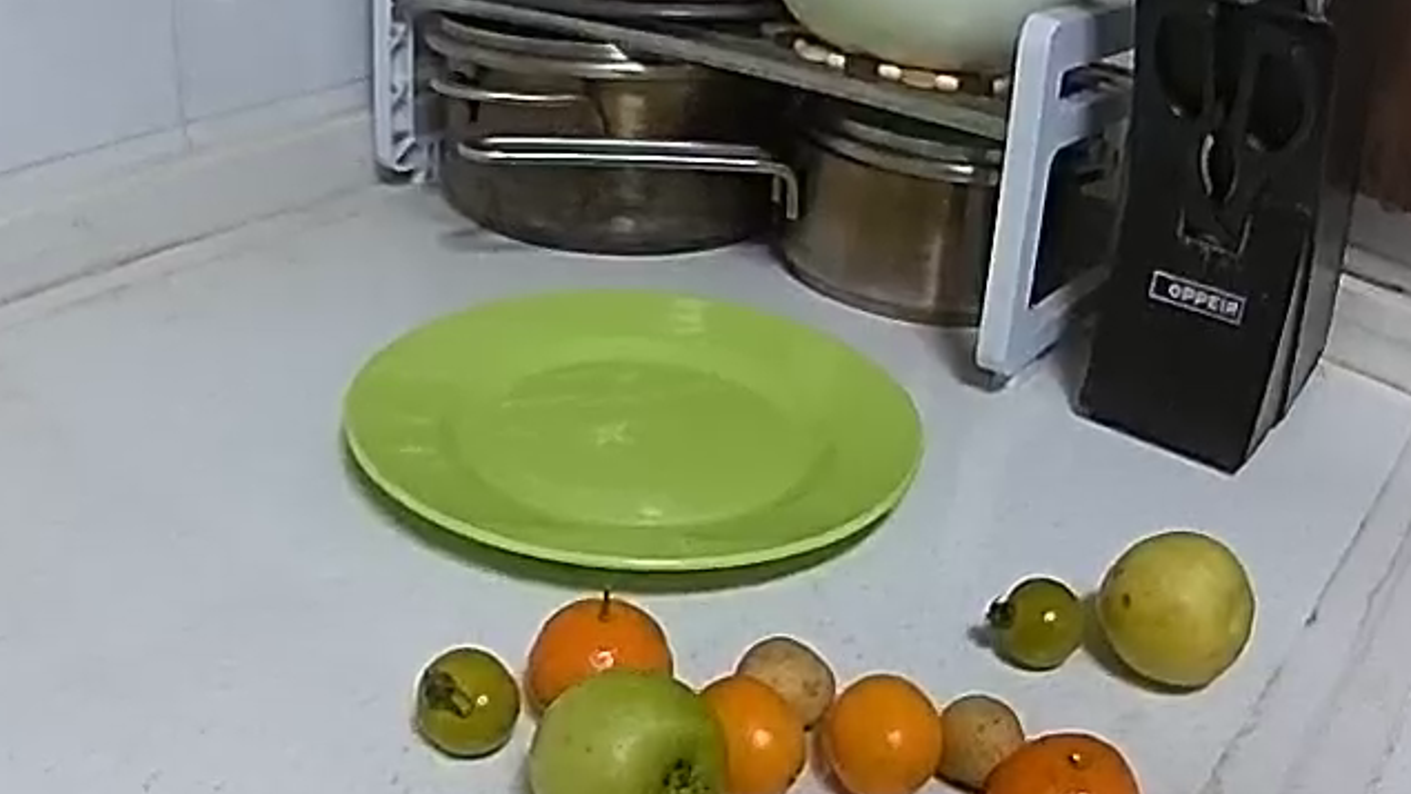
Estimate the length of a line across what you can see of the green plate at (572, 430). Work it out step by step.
Actual span ≈ 22.2 cm
Edge pixels: (345, 432), (921, 432)
Span in pixels = 921 − 345 = 576 px
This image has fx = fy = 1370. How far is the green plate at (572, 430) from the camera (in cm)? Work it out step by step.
Distance from the camera = focal length × actual span / span in pixels = 1370 × 22.2 / 576 = 52.8 cm
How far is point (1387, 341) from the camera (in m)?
0.61
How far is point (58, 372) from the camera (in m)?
0.59
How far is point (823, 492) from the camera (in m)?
0.49
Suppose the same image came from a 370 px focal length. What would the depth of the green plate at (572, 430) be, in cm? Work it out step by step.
Distance from the camera = focal length × actual span / span in pixels = 370 × 22.2 / 576 = 14.3 cm
